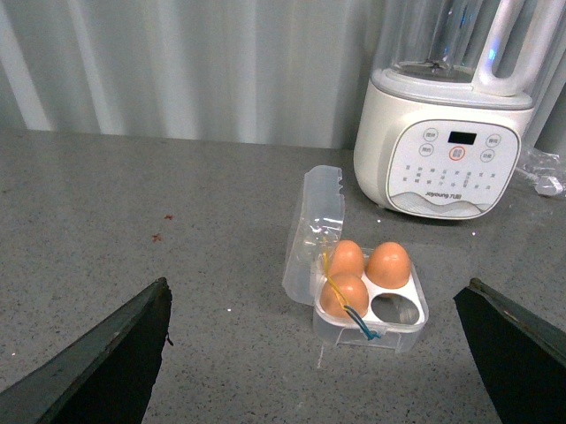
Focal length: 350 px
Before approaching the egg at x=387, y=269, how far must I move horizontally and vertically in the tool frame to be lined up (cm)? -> 9 cm to the right, then 13 cm down
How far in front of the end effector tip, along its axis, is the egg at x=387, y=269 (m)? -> about 0.18 m
